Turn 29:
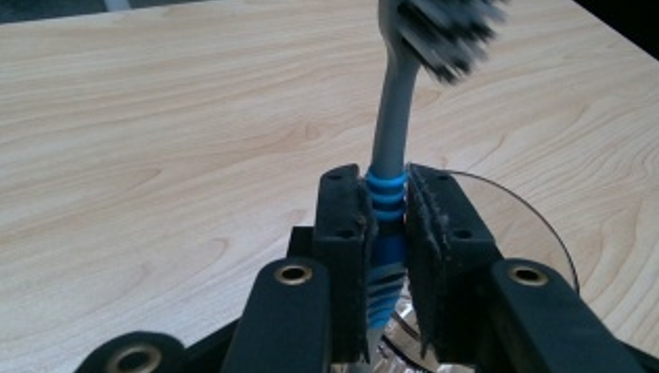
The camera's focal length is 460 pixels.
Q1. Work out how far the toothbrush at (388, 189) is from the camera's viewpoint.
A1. 3.8 inches

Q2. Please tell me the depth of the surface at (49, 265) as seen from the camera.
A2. 9.1 inches

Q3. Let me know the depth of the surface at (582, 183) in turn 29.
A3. 13.4 inches

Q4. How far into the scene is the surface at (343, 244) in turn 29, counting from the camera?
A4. 3.1 inches

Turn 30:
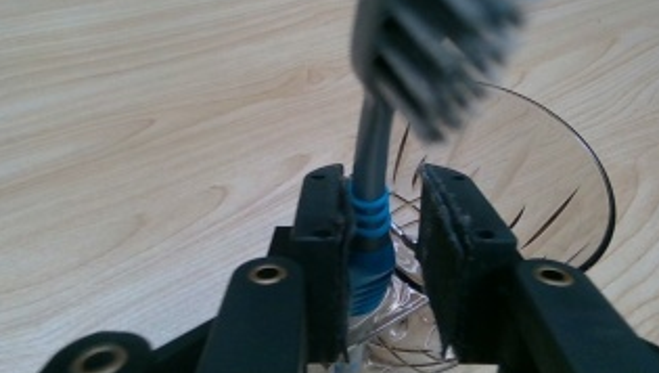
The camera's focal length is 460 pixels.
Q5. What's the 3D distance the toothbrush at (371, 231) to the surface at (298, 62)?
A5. 9.2 inches

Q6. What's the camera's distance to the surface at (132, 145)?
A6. 9.9 inches

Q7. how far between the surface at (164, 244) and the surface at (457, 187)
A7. 6.5 inches

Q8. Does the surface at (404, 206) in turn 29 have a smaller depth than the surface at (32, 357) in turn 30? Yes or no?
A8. yes

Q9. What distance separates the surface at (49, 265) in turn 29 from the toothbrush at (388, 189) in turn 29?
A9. 8.2 inches

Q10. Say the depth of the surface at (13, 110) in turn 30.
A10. 10.1 inches

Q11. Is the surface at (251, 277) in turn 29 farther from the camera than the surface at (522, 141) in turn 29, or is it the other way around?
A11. the surface at (522, 141) in turn 29

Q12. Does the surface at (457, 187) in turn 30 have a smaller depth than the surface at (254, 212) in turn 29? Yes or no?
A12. yes

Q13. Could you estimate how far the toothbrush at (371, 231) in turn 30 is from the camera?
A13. 3.8 inches

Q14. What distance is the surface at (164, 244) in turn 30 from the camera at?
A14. 8.6 inches

